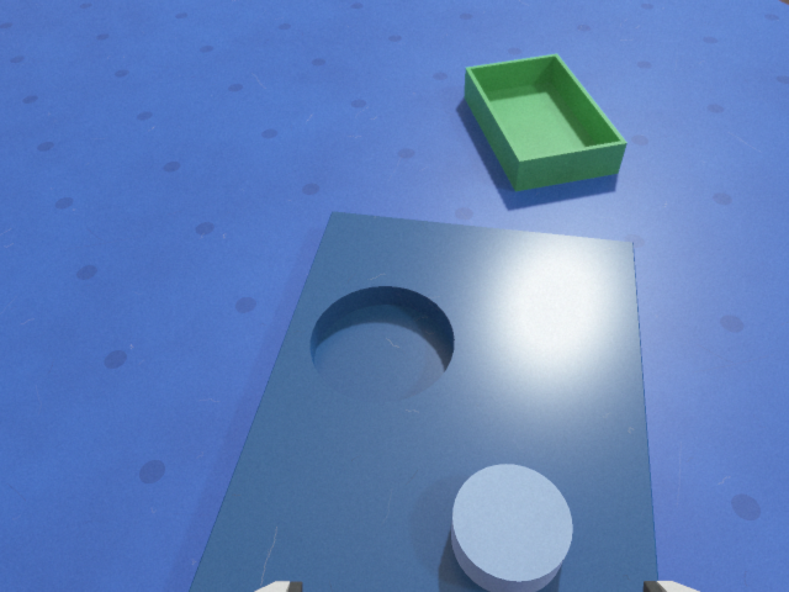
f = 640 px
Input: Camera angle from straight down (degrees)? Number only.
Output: 41
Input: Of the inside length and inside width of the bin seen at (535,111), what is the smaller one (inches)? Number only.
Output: 1.8
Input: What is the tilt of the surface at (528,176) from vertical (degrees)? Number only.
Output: 0
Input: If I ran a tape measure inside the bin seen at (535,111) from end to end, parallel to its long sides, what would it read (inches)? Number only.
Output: 3.0
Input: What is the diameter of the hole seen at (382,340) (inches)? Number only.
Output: 2.0
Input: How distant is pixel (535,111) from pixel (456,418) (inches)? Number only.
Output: 7.5
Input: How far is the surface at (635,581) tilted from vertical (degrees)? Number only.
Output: 90
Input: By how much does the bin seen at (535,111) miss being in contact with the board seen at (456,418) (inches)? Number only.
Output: 1.5
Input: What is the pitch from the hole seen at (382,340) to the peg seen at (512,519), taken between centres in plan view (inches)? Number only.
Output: 3.0
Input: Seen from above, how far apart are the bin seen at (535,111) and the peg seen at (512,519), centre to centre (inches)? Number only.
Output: 8.2
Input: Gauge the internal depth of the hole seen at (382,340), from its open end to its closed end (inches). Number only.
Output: 0.4
